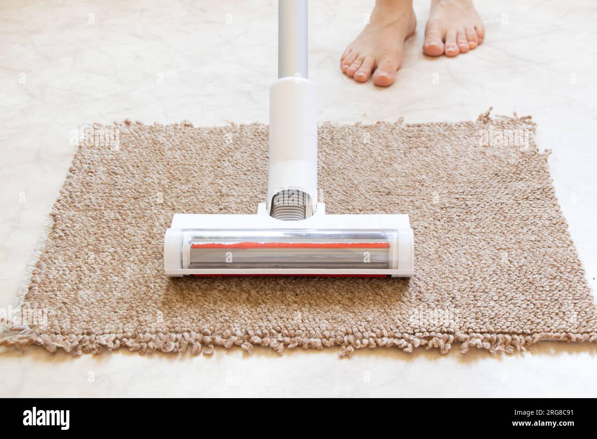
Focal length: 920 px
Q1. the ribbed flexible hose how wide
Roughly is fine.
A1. 4 centimeters

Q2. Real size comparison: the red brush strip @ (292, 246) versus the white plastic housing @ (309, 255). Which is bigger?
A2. the white plastic housing

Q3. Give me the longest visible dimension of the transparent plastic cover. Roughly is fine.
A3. 21 centimeters

